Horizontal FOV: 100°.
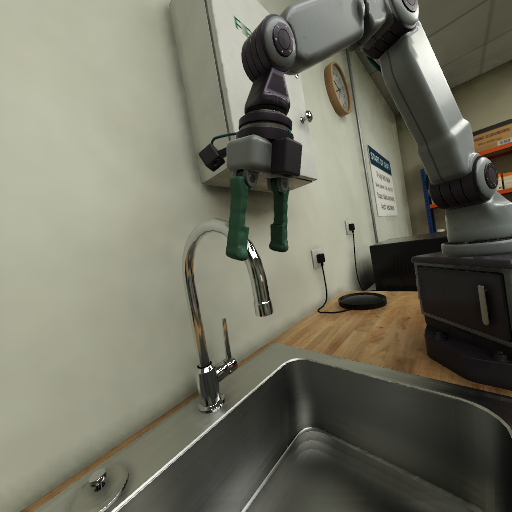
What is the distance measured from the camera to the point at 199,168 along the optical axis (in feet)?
1.811

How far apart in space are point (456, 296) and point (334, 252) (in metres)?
0.689

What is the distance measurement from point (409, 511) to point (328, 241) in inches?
34.31

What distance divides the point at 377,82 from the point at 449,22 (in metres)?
0.602

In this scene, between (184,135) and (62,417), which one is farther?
(184,135)

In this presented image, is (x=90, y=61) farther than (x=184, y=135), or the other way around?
(x=184, y=135)

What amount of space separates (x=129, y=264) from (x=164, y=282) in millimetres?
78

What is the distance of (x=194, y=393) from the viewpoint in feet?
1.585

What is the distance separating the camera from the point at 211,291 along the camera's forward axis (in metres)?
0.546

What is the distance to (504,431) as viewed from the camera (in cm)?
29.5

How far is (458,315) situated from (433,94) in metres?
0.397

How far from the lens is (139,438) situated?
1.236 ft

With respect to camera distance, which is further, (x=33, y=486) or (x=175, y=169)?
(x=175, y=169)

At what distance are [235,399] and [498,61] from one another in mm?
3893

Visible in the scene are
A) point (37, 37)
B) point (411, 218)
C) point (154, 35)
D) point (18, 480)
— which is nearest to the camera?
point (18, 480)

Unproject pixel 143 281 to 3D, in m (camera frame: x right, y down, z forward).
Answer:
(-0.229, 0.052, 0.433)

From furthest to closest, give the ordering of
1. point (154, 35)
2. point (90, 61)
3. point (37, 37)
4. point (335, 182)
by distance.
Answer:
point (335, 182), point (154, 35), point (90, 61), point (37, 37)

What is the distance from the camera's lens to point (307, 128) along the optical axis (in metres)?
0.696

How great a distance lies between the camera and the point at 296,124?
2.122 ft

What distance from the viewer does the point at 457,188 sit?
37.3 cm

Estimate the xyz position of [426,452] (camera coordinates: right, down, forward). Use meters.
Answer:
(0.306, 0.352, 0.382)

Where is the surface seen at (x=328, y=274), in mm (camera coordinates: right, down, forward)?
(349, 89, 1024)

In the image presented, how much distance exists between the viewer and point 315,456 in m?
0.465
